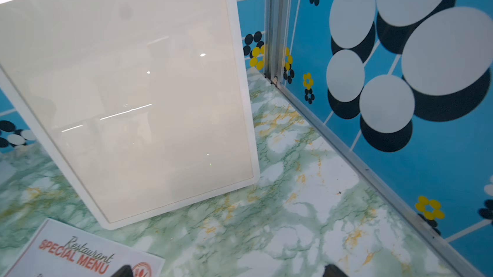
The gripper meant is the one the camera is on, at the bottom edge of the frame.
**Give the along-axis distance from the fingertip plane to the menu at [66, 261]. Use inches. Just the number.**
4.3

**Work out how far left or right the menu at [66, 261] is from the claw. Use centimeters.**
left by 20.3

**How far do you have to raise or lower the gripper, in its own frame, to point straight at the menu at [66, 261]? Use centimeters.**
down by 12.9

